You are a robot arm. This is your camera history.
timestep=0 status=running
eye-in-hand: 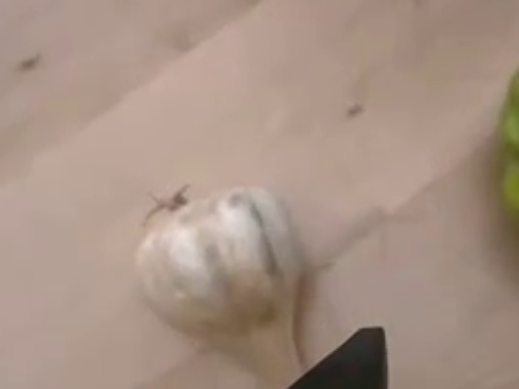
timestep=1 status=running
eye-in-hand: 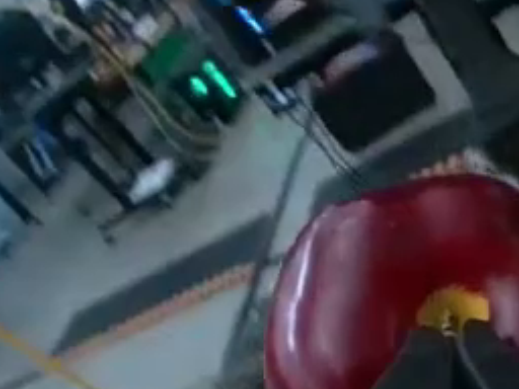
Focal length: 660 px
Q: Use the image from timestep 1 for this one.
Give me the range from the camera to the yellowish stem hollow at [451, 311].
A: 10.8cm or so.
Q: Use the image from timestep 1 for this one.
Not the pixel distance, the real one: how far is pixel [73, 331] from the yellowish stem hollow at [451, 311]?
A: About 381.7cm.
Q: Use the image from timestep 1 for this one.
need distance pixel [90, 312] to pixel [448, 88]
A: Around 224.7cm.
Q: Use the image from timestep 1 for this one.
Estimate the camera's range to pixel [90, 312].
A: Around 375.6cm.
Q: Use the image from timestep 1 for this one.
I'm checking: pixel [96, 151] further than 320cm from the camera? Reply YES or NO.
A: YES
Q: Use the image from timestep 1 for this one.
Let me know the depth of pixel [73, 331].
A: Depth: 372.3cm.
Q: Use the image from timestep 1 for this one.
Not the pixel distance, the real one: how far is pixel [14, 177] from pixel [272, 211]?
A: The distance is about 238.8cm.
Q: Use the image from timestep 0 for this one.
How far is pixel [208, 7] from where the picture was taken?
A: Looks like 25.4cm.
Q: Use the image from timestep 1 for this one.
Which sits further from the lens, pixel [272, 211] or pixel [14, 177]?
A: Pixel [14, 177], I'd say.
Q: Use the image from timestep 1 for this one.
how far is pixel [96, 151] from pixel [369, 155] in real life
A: Just about 219.4cm.
